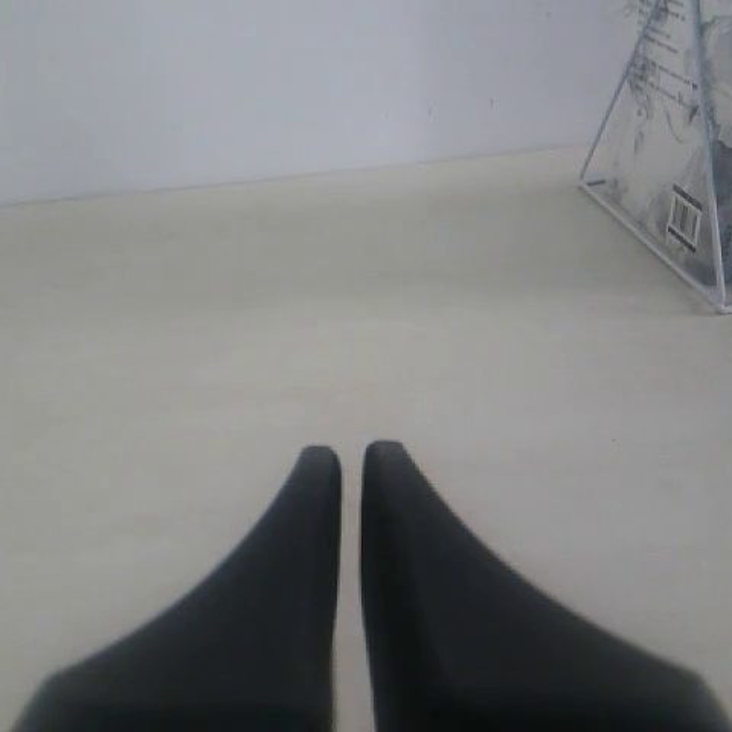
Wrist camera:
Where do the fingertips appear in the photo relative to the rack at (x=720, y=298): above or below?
below
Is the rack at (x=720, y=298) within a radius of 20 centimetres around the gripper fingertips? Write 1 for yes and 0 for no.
0
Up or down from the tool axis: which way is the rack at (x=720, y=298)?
down
